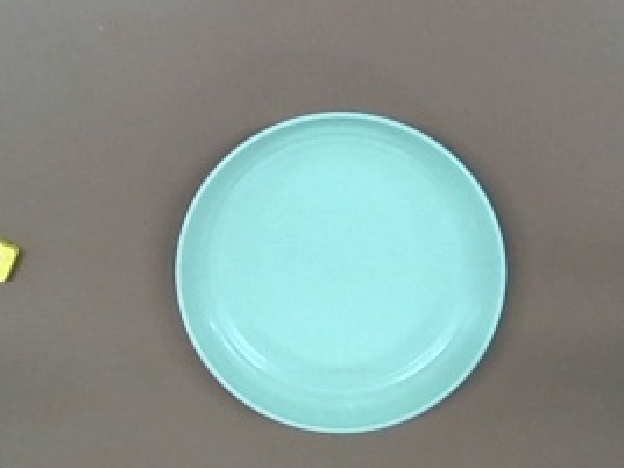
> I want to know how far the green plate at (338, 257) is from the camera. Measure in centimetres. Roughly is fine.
about 56 centimetres
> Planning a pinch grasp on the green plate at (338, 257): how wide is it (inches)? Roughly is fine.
about 8 inches
